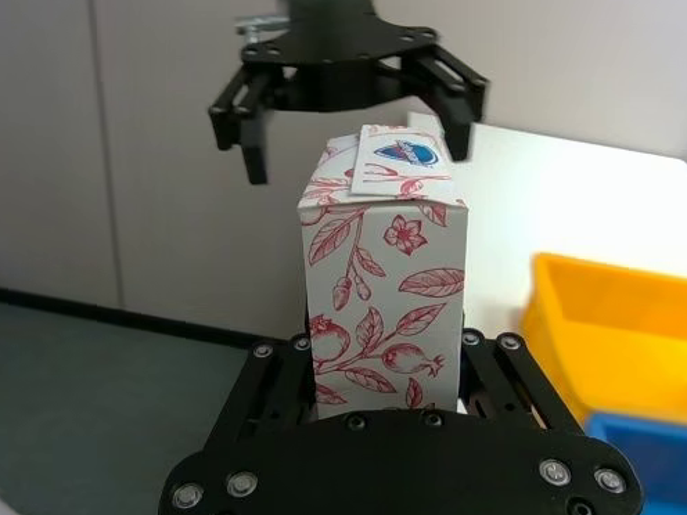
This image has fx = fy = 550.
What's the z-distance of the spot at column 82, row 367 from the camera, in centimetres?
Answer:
118.1
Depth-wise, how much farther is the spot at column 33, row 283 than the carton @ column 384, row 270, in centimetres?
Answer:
111.8
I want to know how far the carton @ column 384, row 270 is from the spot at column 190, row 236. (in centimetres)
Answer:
103.0
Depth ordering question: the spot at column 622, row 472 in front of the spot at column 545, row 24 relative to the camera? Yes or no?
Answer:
yes
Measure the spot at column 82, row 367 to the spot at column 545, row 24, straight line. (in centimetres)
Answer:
111.0
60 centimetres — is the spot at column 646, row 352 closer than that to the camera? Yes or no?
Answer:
yes
